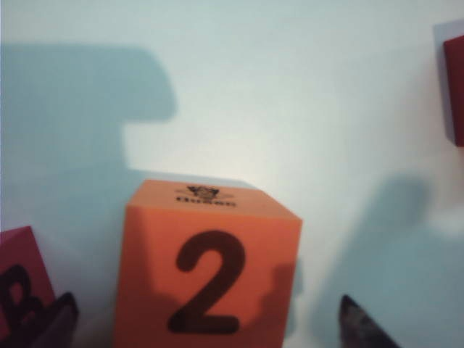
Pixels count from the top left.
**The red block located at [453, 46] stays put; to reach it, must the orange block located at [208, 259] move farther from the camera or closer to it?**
Farther.

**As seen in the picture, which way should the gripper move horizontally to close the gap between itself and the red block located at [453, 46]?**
Right.

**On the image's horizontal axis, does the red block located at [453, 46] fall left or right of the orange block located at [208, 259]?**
Right.

